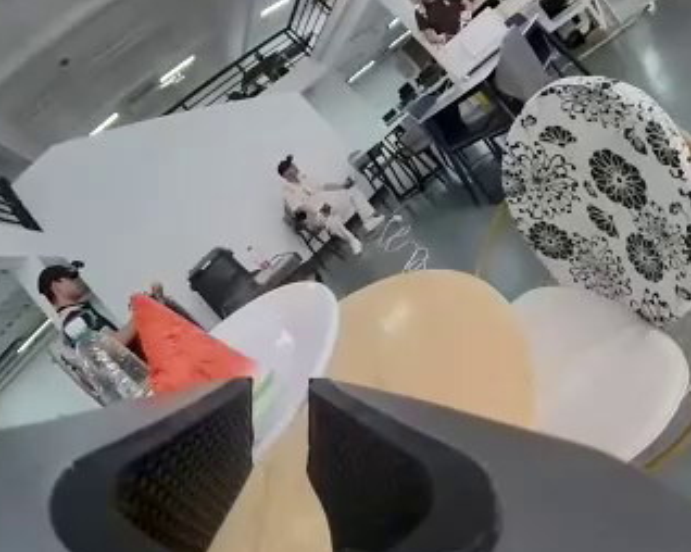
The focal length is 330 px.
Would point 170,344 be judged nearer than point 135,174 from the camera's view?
Yes

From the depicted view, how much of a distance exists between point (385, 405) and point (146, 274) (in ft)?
12.726

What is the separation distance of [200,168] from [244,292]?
163.8 centimetres

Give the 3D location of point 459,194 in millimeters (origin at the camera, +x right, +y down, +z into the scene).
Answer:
(986, -669, 2743)

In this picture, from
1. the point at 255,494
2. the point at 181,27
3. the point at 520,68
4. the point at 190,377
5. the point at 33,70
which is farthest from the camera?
the point at 181,27

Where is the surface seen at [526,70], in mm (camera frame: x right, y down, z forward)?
(998, -1022, 1462)

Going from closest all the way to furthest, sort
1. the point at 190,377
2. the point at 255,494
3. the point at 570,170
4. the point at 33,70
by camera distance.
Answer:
1. the point at 190,377
2. the point at 255,494
3. the point at 570,170
4. the point at 33,70

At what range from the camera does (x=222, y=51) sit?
5.159 meters

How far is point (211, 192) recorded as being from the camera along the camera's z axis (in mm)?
3537

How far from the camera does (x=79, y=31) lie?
3.034 metres

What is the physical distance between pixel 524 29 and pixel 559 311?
197.4cm

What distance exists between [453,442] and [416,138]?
329.0 centimetres

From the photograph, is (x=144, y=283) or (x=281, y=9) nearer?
(x=144, y=283)

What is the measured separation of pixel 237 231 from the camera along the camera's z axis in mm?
3581

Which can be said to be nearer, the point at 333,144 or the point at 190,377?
the point at 190,377

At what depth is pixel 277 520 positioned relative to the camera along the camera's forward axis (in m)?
0.328

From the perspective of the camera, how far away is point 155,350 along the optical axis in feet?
0.457

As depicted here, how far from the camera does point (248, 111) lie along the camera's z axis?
3.826 m

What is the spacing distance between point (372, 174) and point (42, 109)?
5516mm

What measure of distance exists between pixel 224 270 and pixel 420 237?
1966 millimetres

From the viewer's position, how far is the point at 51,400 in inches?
141.15

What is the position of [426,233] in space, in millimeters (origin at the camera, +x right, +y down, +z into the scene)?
(646, -323, 2597)

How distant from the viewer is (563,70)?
6.969 ft
